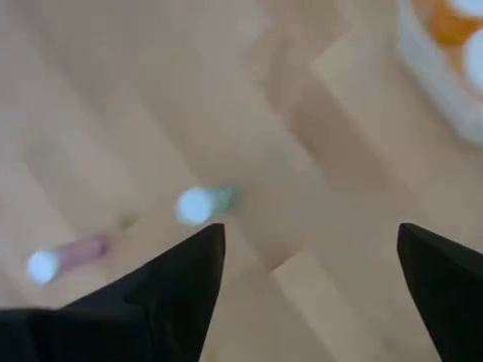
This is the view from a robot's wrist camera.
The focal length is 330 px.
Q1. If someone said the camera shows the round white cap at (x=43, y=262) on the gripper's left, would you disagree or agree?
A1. agree

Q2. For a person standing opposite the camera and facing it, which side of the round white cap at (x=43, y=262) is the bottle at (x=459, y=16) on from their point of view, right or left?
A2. left

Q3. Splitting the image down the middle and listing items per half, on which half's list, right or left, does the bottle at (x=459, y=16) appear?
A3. right

